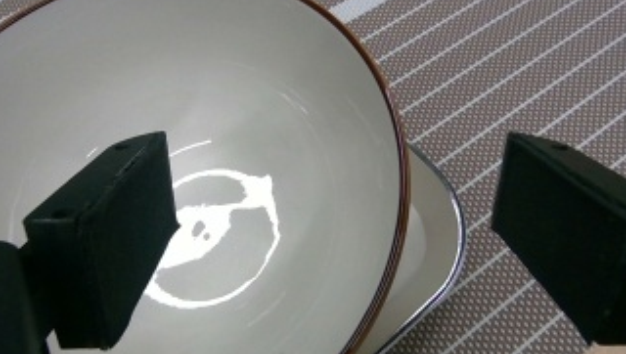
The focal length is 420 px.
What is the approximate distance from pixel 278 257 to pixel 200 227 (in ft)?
0.102

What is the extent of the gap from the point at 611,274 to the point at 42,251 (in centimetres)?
9.3

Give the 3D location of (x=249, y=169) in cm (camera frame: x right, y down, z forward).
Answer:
(-2.3, -0.3, 15.5)

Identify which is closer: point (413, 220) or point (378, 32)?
point (413, 220)

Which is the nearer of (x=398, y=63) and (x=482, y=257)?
(x=482, y=257)

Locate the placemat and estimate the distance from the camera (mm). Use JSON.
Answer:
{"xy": [558, 45], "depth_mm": 181}

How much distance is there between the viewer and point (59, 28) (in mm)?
125

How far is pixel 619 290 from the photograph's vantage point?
7.0 cm

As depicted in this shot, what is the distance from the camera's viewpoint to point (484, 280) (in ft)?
0.474

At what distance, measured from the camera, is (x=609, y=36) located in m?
0.182

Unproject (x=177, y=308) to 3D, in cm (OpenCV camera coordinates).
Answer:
(-4.6, 4.4, 14.2)

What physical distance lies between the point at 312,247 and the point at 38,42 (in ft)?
0.344

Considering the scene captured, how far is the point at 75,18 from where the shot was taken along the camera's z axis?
124mm

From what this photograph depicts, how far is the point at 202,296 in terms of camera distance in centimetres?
14.3

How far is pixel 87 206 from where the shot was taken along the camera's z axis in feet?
0.225

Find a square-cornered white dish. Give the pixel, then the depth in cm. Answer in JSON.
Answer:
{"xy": [433, 231], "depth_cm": 14.3}

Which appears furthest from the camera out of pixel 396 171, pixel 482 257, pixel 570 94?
pixel 570 94

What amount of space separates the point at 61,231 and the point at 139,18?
86 millimetres

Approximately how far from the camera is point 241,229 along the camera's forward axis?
0.151 metres
